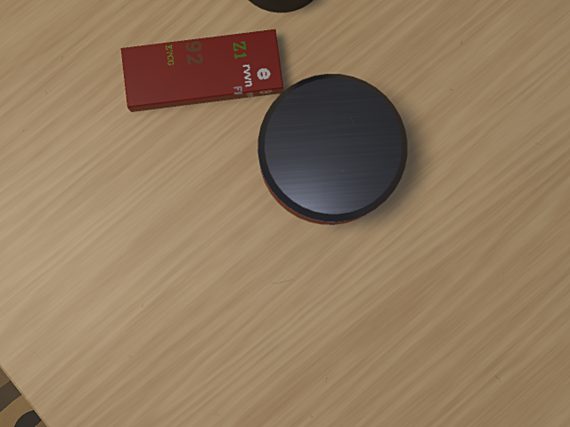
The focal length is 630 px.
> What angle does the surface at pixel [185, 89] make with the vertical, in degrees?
90 deg
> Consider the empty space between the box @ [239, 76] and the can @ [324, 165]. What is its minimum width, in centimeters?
0.6 centimeters
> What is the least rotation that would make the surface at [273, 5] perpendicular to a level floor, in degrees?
0 deg
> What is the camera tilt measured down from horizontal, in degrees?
85 deg
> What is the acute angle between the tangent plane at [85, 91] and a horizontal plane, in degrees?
0 deg
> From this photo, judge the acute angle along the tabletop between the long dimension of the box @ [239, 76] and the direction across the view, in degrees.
7 deg
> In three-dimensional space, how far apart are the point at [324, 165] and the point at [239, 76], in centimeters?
8.0 centimeters
